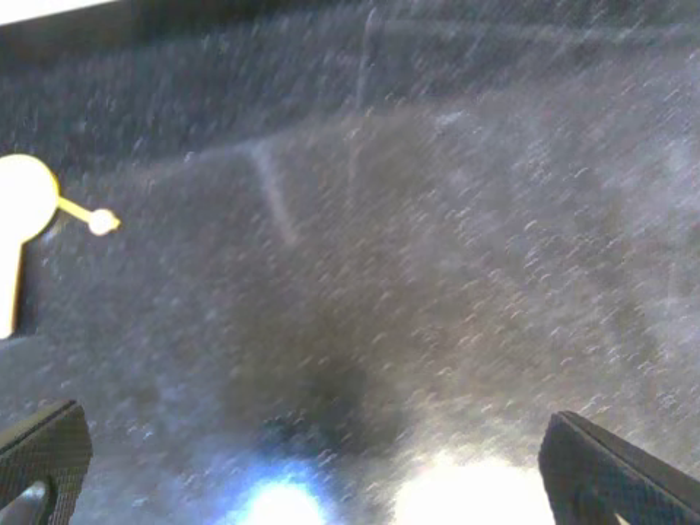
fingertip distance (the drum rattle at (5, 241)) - 10 inches
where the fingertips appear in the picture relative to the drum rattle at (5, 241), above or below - below
